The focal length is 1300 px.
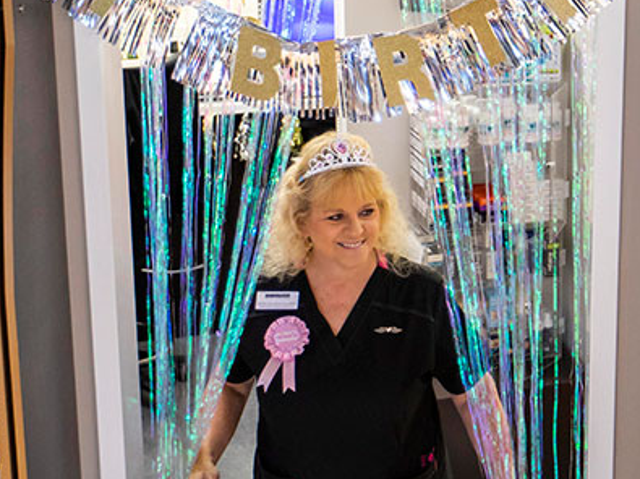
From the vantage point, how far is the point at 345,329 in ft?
7.61

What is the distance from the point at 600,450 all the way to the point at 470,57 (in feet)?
2.73

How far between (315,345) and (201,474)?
35cm

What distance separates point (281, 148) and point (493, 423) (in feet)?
2.12

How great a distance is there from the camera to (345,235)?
90.5 inches

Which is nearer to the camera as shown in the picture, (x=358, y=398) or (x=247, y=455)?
(x=358, y=398)

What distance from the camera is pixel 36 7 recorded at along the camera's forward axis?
2319mm

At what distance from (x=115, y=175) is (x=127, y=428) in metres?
0.51

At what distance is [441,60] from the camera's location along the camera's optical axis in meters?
2.25

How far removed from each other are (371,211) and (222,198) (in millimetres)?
276

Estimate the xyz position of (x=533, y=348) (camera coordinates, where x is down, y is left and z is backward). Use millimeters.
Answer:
(203, -397, -2418)

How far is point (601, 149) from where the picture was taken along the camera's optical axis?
7.88 feet

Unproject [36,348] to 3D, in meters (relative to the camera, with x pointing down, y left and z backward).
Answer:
(0.20, 0.51, -2.40)

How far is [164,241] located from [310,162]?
0.32 metres

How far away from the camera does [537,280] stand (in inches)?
95.5

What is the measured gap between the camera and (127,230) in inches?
99.5

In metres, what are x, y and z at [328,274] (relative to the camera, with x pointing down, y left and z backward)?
(0.06, -0.01, -2.34)

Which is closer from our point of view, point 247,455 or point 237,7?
point 237,7

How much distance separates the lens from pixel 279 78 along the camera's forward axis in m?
2.26

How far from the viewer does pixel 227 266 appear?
93.7 inches
